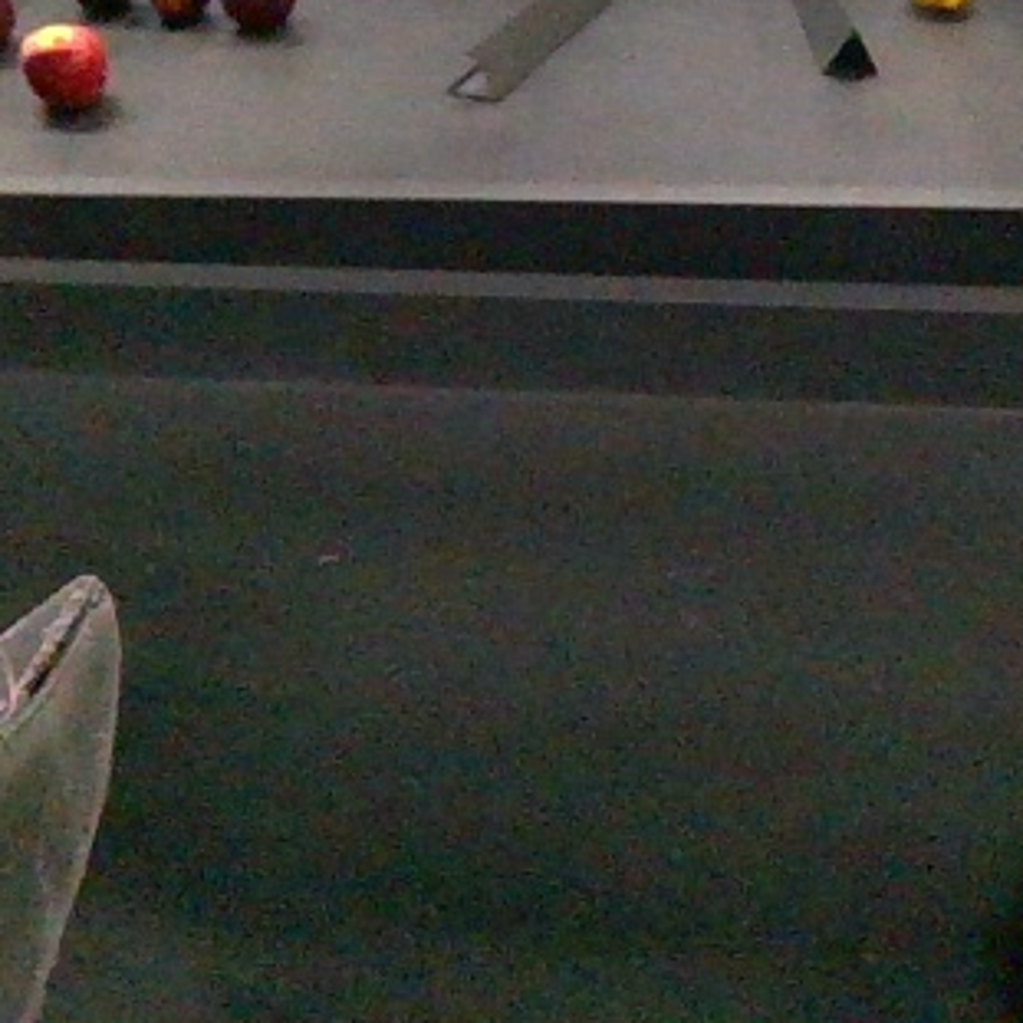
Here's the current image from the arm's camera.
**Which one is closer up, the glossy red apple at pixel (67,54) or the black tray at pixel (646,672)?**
The black tray.

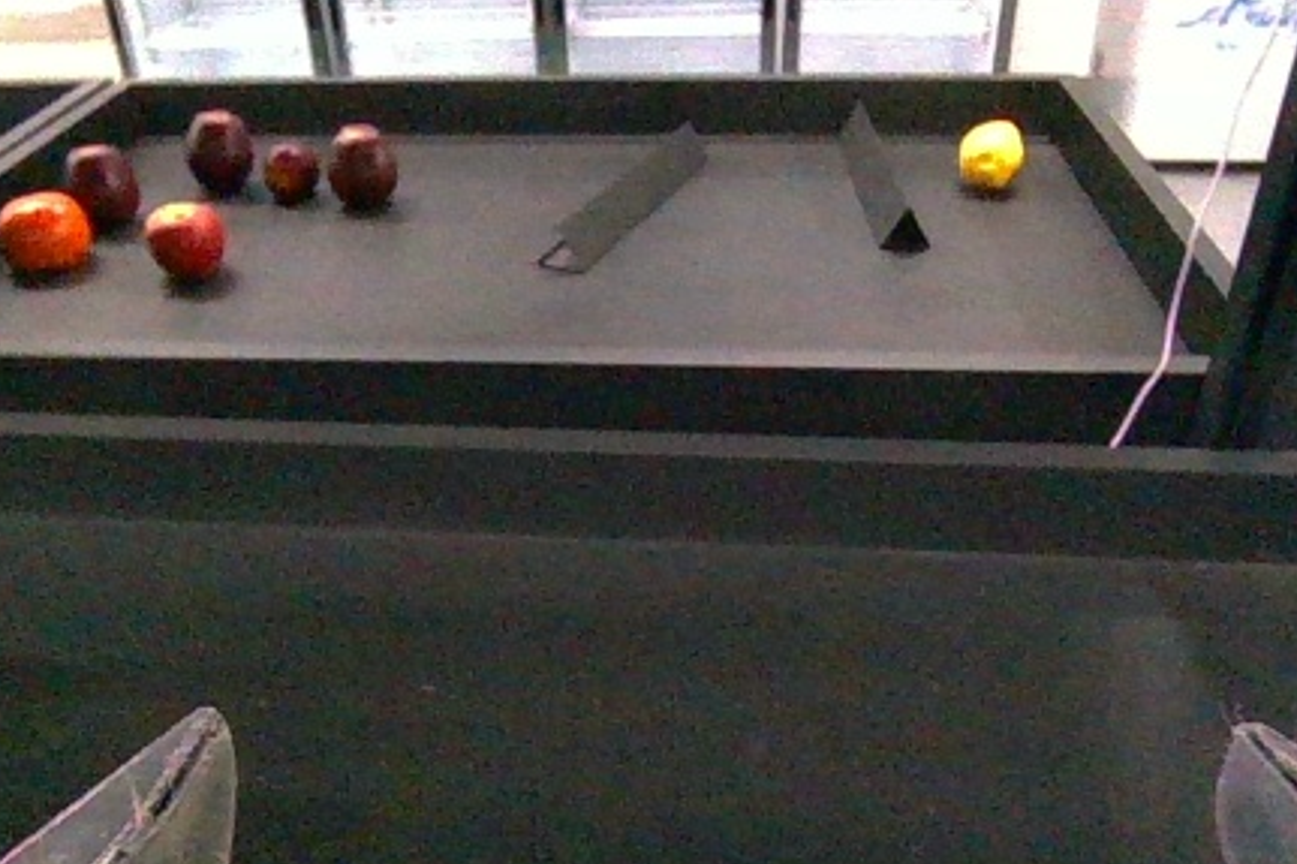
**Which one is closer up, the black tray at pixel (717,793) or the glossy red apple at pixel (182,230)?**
The black tray.

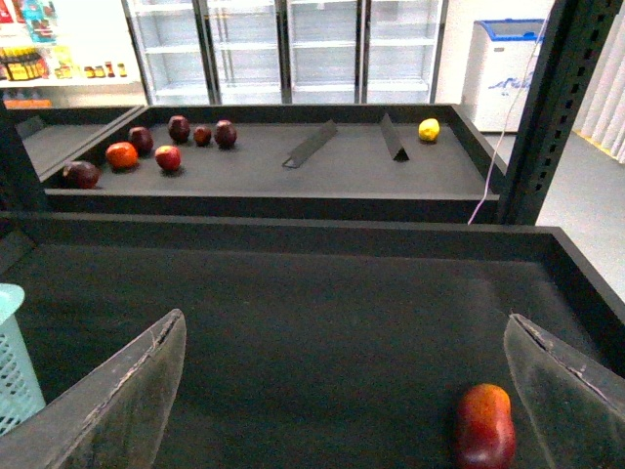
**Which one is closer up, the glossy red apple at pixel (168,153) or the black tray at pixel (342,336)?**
The black tray.

